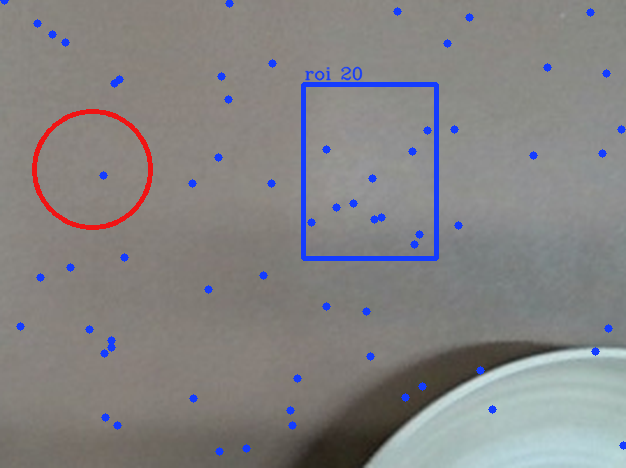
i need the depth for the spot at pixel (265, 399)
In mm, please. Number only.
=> 292
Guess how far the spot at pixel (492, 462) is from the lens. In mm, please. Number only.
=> 305
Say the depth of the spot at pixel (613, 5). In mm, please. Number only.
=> 328
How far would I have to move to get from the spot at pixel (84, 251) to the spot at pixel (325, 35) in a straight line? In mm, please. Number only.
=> 106
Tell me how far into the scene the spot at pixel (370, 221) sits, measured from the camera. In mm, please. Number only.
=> 303
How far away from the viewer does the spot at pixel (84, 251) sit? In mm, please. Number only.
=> 277
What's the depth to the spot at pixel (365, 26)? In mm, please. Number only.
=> 304
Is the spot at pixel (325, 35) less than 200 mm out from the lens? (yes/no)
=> no
